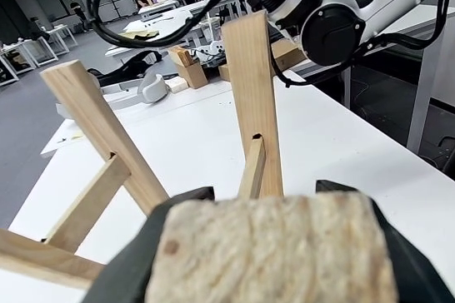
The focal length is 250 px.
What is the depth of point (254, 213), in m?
0.061
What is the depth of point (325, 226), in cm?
5.8
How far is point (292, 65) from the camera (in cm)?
64.7
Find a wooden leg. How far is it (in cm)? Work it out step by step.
Pixel: (256, 74)
Opposite edges: (235, 108), (274, 103)
Span in pixels = sqrt((274 - 235)**2 + (108 - 103)**2) = 39 px
Actual span ~ 3.3 cm
Depth = focal length * actual span / span in pixels = 250 * 3.3 / 39 = 21.2 cm
